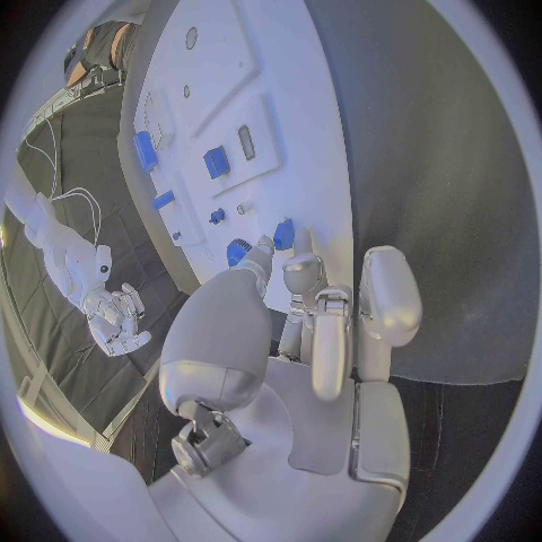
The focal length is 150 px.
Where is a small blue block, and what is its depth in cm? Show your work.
Location: (215, 158)
Edge pixels: (212, 149), (221, 174)
Size in the image = √((221 - 212)² + (174 - 149)²) = 27 px
Real size ≈ 2.3 cm
Distance = focal length × real size / size in the image = 150 × 2.3 / 27 = 12.8 cm
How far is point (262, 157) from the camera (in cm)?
11.4
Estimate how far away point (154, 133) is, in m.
0.155
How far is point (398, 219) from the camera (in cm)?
9.1
